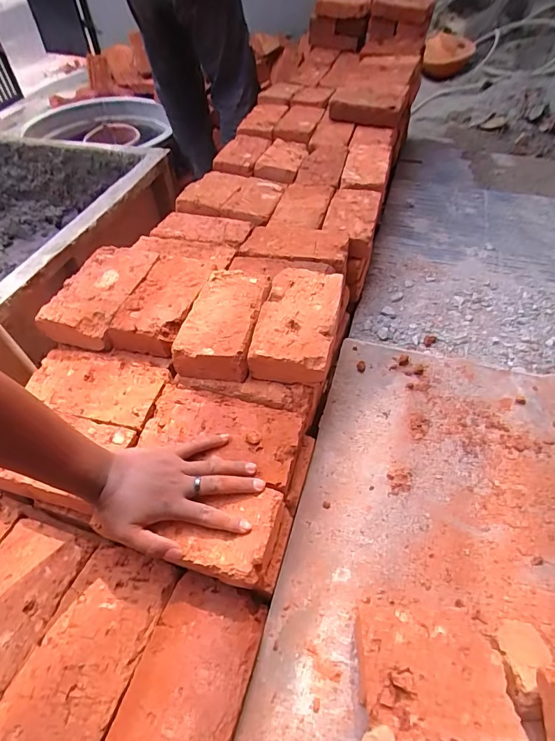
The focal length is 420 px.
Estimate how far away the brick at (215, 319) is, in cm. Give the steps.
Edges: (233, 270), (204, 379)
Physical size: about 17.1 cm
Size in the image = sqrt((233 - 204)^2 + (379 - 270)^2) = 113 px
Depth = focal length * physical size / size in the image = 420 * 17.1 / 113 = 63.6 cm
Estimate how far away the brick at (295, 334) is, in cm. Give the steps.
Edges: (306, 269), (282, 383)
Physical size: about 17.4 cm
Size in the image = sqrt((306 - 282)^2 + (383 - 269)^2) = 116 px
Depth = focal length * physical size / size in the image = 420 * 17.4 / 116 = 63.0 cm
